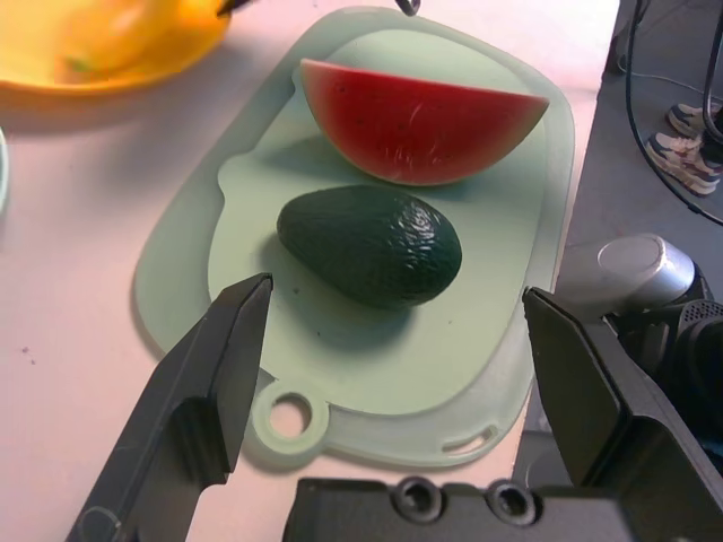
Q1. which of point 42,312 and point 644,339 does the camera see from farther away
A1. point 644,339

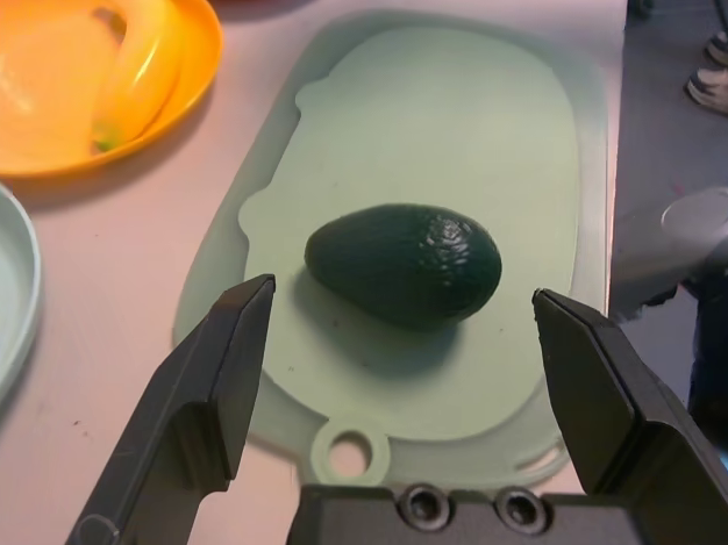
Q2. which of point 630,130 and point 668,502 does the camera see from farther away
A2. point 630,130

